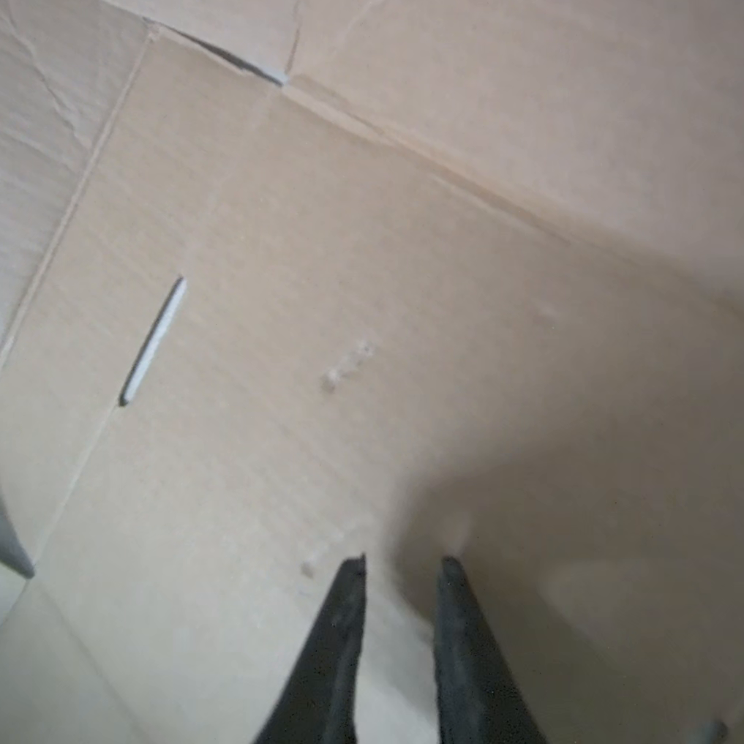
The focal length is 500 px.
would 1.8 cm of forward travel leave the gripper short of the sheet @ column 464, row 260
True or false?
True
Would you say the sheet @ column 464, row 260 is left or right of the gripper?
Right, that's it.
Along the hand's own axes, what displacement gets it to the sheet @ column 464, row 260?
Go 1.6 cm to the right, 4.8 cm up and 4.1 cm forward.
